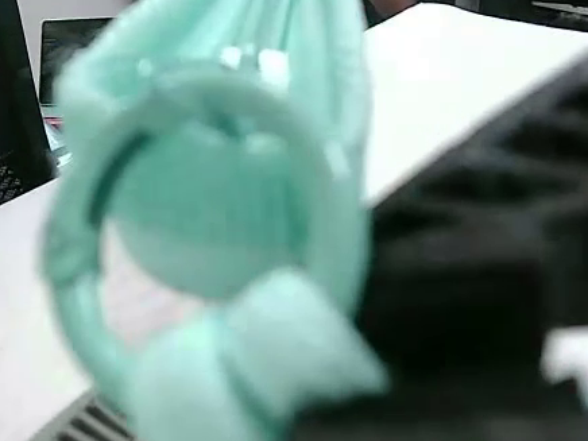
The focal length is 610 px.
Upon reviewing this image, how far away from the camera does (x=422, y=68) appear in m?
0.57

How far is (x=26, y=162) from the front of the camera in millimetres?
638

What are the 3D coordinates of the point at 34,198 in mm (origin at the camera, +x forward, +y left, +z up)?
(457, 200, 17)

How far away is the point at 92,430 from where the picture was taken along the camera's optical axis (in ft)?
0.29

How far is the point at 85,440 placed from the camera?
87mm

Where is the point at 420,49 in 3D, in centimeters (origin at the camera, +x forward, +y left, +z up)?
(60.5, -12.2, 16.6)

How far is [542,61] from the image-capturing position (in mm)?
556

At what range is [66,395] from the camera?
301mm

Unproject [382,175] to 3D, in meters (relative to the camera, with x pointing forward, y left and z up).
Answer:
(0.435, -0.062, 0.031)

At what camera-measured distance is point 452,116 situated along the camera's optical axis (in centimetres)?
49.4

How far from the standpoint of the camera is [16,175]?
0.64m

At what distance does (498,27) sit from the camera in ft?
2.06
